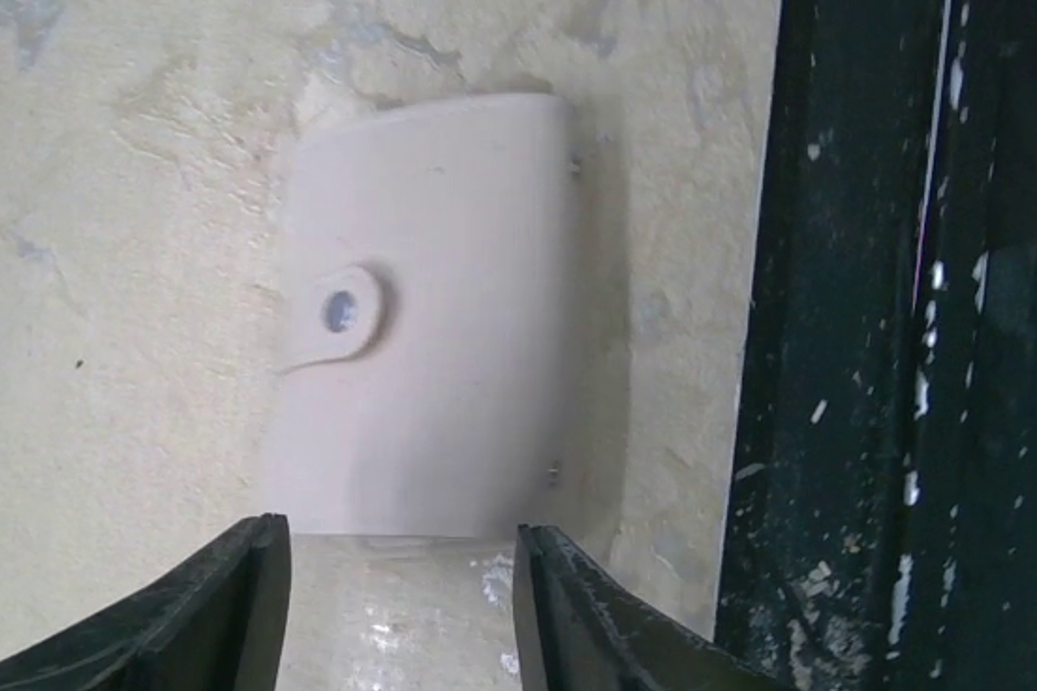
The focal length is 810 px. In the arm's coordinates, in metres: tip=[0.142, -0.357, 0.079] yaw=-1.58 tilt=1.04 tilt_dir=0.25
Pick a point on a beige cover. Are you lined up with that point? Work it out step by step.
Beige cover: pixel (416, 423)
Where the gripper would land, going straight down: (469, 535)
Offset right in the picture ~ -0.012 m
Offset up in the picture ~ 0.025 m
Picture right, in the arm's axes = (cos(yaw), sin(yaw)) = (cos(-1.58), sin(-1.58)) = (-0.009, -1.000)
Picture up, in the arm's axes = (-sin(yaw), cos(yaw)) = (1.000, -0.009)
Move = offset right * picture right + offset up * picture up = -0.012 * (-0.009, -1.000) + 0.025 * (1.000, -0.009) = (0.025, 0.012) m
New position = tip + move = (0.142, -0.357) + (0.025, 0.012) = (0.167, -0.345) m
Length of the move = sqrt(0.025**2 + 0.012**2) = 0.028 m
Lined up (within 0.02 m)? 0.028 >= 0.02, so no
